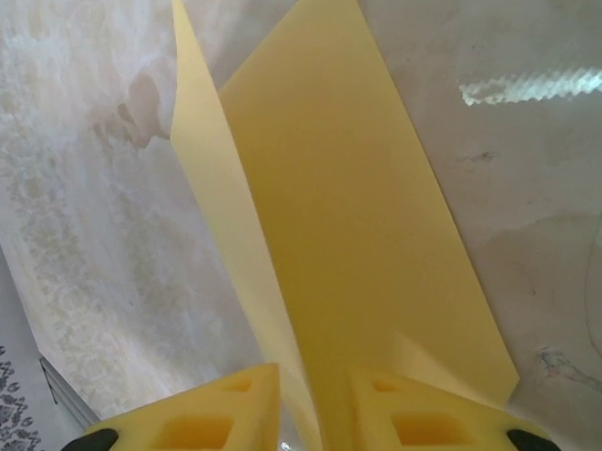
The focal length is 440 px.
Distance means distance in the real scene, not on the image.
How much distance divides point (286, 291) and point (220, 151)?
0.158 ft

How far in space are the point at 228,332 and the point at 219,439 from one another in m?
0.106

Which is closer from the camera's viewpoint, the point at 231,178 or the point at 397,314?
the point at 397,314

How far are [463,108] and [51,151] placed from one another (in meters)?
0.272

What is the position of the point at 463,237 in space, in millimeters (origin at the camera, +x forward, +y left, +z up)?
(88, -33, -2)

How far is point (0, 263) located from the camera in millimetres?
575

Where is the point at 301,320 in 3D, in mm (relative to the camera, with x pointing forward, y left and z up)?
(132, 0, -29)

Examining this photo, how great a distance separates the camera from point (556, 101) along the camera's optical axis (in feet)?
0.225

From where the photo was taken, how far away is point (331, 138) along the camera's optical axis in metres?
0.104

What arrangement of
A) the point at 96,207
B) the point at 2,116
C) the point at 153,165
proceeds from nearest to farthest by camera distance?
1. the point at 153,165
2. the point at 96,207
3. the point at 2,116

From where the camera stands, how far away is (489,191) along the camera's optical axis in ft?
0.266

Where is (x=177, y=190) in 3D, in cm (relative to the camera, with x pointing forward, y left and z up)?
(17.0, 4.8, 1.4)

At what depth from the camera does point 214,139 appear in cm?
13.9

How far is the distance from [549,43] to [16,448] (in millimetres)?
806

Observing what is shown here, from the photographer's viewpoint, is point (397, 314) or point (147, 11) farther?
point (147, 11)

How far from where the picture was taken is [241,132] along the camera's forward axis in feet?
0.418

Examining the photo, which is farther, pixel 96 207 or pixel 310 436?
pixel 96 207

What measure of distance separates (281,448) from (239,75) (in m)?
0.143

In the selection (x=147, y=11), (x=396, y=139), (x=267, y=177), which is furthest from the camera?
(x=147, y=11)

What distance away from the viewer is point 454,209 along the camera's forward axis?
88mm

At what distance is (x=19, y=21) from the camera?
0.243 m

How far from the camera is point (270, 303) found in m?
0.142

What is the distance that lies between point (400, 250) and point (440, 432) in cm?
4.0
